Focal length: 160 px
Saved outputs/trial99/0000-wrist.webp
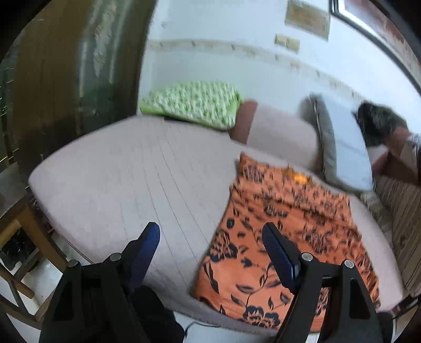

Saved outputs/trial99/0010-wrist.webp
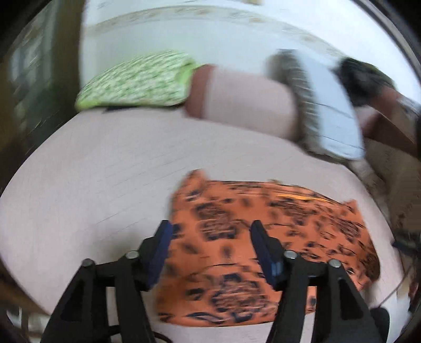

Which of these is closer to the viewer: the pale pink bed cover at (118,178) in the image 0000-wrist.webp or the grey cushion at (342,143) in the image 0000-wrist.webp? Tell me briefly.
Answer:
The pale pink bed cover is closer.
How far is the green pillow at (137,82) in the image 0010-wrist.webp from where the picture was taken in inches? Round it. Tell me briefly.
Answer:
Roughly 20 inches from the viewpoint.
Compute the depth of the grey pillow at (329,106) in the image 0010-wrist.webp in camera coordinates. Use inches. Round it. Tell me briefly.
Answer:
Depth: 19 inches.
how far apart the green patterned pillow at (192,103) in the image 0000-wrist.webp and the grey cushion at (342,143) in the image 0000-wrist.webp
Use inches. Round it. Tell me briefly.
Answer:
30 inches
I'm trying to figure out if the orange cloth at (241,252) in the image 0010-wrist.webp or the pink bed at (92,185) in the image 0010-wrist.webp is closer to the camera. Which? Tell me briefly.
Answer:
Pretty sure it's the orange cloth.
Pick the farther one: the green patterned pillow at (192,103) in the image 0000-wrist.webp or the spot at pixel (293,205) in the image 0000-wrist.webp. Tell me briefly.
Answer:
The green patterned pillow at (192,103) in the image 0000-wrist.webp is more distant.
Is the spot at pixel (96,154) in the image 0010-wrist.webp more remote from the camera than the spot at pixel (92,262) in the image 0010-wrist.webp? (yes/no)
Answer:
yes
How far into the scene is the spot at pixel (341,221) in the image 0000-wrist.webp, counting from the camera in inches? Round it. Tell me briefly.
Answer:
14 inches.
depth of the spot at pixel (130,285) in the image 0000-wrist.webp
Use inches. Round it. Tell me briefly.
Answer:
It's about 2 inches away.
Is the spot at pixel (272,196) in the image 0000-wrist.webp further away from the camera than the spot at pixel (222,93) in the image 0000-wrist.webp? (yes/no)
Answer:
no
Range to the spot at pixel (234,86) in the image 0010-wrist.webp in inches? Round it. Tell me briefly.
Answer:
Approximately 23 inches.
